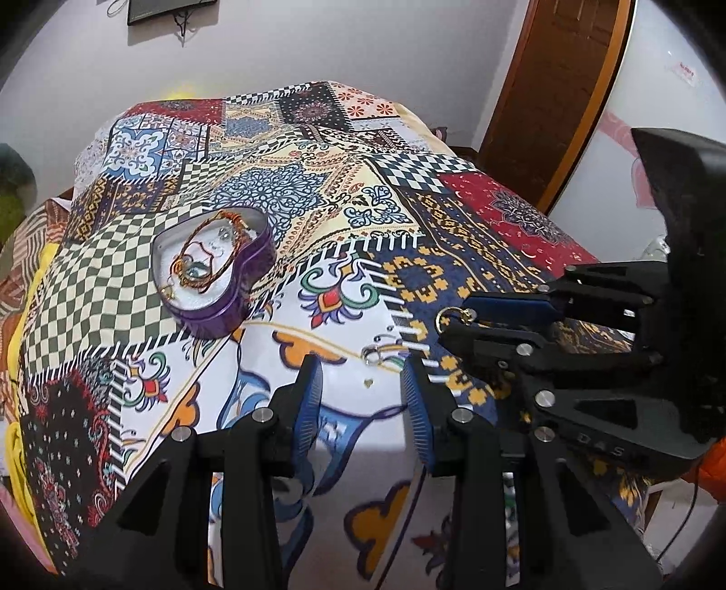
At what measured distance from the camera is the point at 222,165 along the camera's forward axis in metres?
0.373

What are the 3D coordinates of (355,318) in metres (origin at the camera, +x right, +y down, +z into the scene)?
(-0.005, 0.014, 0.151)

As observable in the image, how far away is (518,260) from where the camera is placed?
0.218 meters

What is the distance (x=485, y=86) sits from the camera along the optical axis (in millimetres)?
1501

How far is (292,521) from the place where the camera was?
0.252 feet

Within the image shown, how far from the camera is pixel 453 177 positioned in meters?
0.325

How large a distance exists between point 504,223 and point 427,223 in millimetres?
109

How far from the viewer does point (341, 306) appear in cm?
15.5

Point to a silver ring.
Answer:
(373, 354)

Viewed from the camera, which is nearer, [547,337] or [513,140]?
[547,337]

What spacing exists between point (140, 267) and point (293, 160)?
0.211 metres

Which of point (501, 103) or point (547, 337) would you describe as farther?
point (501, 103)

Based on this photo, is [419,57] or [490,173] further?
[490,173]

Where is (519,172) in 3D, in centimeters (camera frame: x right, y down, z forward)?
(110.9, -85.8, 163.4)

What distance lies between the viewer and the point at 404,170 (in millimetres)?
281

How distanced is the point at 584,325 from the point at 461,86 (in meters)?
1.999

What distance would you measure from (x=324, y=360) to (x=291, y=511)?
0.074 metres

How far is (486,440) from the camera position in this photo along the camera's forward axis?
2.52 inches
